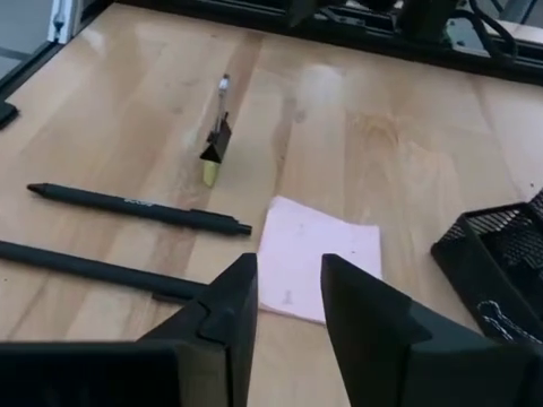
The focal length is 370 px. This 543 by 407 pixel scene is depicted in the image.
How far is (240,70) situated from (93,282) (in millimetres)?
248

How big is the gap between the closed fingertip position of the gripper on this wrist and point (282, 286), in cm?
10.7

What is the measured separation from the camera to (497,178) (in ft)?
1.02

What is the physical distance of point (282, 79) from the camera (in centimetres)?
36.0

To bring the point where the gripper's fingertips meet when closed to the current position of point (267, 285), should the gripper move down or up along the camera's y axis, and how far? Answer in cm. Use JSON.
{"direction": "down", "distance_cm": 2.8}

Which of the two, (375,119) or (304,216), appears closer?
(304,216)

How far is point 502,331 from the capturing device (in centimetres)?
20.4

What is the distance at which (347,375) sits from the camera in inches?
3.32

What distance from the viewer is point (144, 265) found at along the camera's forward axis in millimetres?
208

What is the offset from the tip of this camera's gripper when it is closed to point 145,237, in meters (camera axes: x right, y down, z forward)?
(-0.082, 0.002, 0.111)

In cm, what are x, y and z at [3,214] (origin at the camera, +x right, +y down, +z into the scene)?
(-16.4, 0.7, 21.4)

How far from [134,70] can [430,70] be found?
0.32 m

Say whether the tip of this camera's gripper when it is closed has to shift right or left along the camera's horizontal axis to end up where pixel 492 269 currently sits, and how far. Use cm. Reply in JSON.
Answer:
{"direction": "right", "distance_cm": 11.6}

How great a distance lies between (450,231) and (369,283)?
0.567 feet

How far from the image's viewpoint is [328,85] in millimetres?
364

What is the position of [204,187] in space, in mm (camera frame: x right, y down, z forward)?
(-47, -11, 254)

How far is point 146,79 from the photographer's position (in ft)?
1.07

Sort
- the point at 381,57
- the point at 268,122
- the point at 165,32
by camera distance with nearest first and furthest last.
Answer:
the point at 268,122, the point at 165,32, the point at 381,57

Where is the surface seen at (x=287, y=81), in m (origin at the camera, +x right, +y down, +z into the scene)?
(0.016, -0.119, 0.358)

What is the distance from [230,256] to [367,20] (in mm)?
346

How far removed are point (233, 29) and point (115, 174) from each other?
249 mm

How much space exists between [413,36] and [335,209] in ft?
0.90

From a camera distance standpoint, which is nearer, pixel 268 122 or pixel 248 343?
pixel 248 343

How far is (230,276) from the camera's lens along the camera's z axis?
85mm

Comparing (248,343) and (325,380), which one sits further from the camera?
(325,380)

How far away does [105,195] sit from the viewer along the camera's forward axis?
0.23 m

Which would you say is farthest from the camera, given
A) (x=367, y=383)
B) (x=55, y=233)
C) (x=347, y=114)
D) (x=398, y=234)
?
(x=347, y=114)
